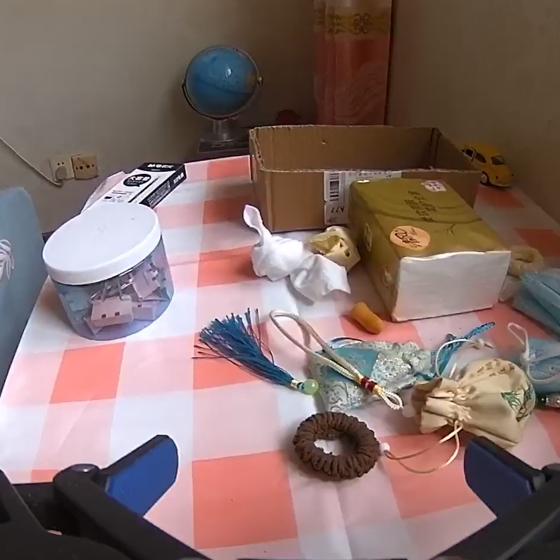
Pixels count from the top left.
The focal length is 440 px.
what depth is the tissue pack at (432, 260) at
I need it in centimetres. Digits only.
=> 30.0
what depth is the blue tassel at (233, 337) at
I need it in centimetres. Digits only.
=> 31.8
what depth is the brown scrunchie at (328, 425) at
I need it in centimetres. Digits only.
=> 25.1
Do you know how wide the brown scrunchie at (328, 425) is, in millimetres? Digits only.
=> 48
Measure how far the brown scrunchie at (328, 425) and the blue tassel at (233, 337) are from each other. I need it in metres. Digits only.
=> 0.109
